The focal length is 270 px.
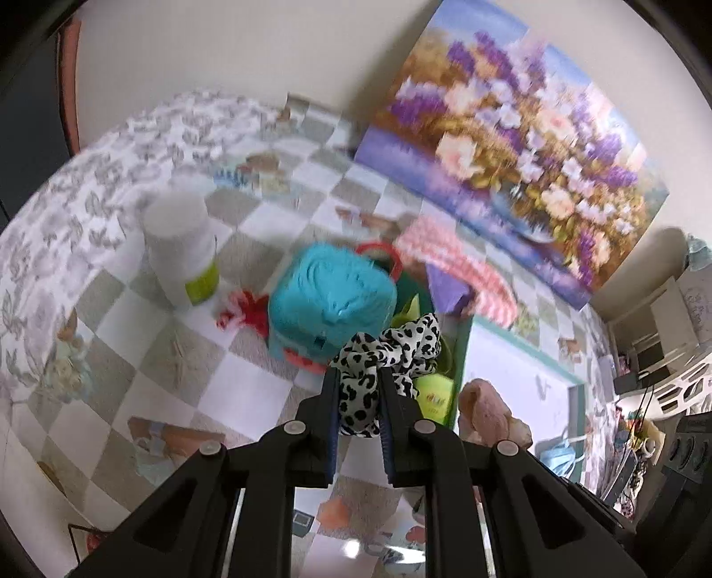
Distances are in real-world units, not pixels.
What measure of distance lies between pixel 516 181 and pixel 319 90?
1.342ft

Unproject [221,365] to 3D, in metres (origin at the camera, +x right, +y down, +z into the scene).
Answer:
(-0.116, 0.052, 0.214)

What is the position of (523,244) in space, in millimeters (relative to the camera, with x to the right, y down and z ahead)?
(318, -115, 434)

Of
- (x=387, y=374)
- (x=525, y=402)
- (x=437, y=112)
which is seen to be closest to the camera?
(x=387, y=374)

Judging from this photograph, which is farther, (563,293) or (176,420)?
(563,293)

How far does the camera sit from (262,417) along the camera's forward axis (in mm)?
206

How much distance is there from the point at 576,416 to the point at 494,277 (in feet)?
0.97

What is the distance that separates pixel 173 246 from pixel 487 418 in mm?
222

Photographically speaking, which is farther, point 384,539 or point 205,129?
point 205,129

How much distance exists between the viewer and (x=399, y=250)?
322 millimetres

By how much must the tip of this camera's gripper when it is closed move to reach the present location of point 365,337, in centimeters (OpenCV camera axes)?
(0.5, -1.9, 0.2)

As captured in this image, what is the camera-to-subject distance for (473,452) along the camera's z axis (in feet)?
0.23

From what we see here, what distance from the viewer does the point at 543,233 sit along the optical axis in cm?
40.9

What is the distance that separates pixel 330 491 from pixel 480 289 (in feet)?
0.86

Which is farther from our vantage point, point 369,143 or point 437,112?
point 369,143

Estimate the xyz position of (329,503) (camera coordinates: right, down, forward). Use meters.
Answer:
(-0.021, 0.169, 0.188)

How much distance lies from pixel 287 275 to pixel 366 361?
0.09m

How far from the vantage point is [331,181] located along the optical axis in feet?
1.23

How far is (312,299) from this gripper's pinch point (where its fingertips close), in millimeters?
66

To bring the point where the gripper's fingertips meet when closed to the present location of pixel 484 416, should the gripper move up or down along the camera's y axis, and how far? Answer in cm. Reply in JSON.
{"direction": "down", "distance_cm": 2.8}

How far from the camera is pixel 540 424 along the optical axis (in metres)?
0.30

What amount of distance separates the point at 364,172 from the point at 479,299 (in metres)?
0.28

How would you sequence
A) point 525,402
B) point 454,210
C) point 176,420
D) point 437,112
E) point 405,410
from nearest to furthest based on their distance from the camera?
point 405,410 → point 176,420 → point 525,402 → point 437,112 → point 454,210

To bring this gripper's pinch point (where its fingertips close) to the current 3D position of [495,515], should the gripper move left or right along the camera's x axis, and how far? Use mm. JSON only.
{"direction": "right", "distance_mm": 38}

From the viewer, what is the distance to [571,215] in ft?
1.21

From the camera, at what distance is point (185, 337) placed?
0.21 m

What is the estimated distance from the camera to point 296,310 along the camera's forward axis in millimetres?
170
